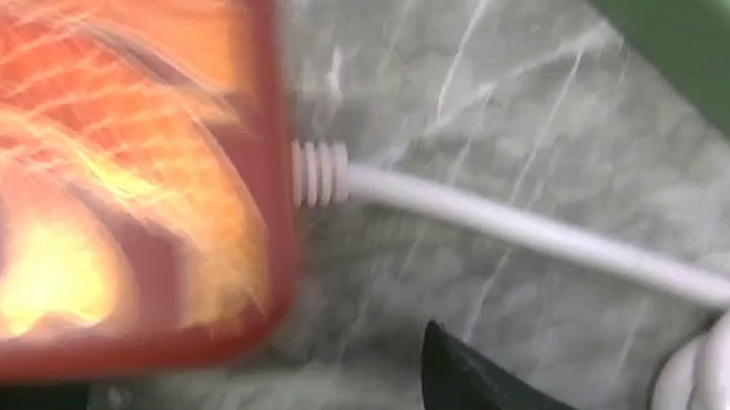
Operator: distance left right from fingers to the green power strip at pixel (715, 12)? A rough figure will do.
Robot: right by 9 cm
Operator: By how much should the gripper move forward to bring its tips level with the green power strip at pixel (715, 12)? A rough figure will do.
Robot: about 4 cm
